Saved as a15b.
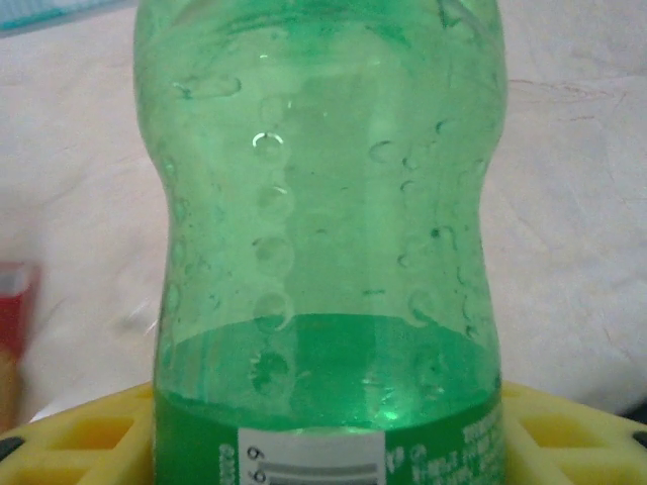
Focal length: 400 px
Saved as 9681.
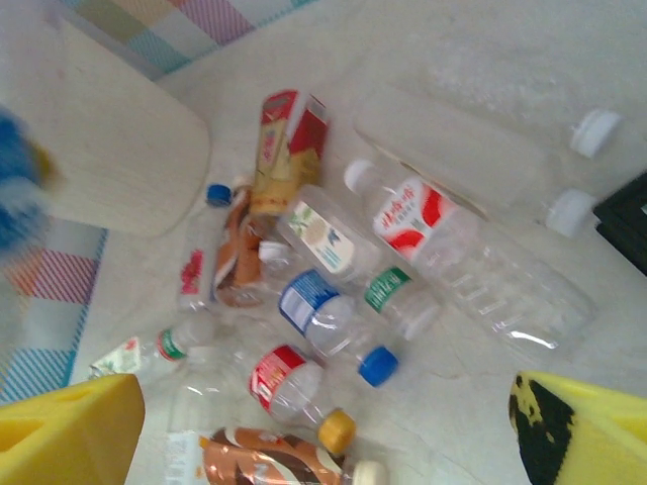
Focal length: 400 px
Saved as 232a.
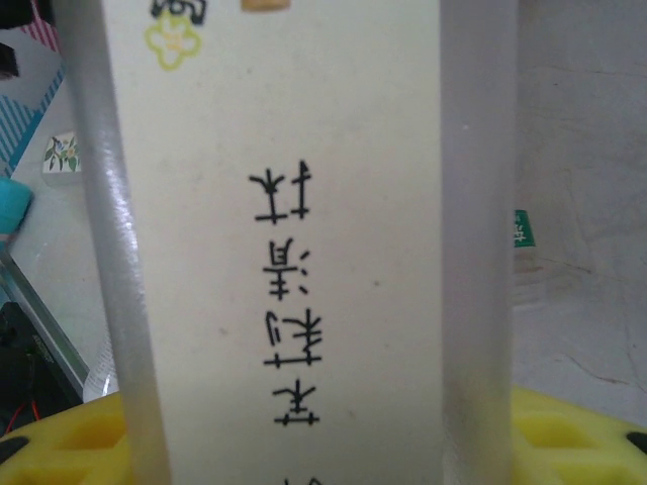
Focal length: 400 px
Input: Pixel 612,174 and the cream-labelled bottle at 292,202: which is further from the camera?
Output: pixel 612,174
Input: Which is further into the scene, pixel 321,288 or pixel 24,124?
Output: pixel 24,124
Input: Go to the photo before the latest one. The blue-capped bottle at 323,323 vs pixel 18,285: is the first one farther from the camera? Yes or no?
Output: no
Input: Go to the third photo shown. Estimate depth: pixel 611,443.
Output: 0.060 m
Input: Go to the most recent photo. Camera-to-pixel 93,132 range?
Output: 0.055 m
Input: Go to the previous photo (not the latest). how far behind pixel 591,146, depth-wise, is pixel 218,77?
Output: 0.374 m
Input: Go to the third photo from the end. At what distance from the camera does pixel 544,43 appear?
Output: 0.200 m
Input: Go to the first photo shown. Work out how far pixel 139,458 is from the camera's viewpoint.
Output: 0.062 m
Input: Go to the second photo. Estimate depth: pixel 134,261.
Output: 0.654 m
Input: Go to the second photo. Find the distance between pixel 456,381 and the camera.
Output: 0.309 m
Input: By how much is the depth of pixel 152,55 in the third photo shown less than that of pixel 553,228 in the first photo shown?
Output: 0.140 m
